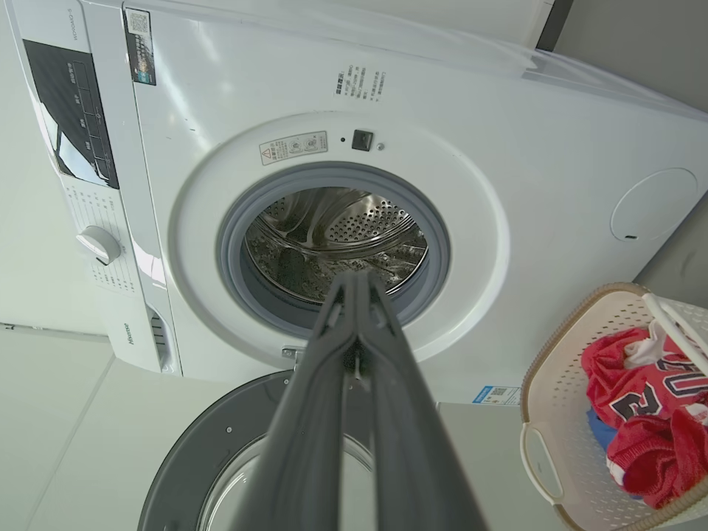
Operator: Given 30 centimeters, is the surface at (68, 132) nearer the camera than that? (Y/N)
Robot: N
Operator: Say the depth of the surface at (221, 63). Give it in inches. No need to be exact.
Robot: That's 14 inches.
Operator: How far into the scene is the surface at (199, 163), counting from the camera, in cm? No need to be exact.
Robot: 42 centimeters from the camera.
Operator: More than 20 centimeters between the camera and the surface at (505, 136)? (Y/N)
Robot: Y
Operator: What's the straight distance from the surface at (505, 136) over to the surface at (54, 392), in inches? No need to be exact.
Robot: Looks like 64 inches.
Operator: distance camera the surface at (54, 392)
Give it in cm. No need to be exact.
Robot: 126 centimeters, roughly.
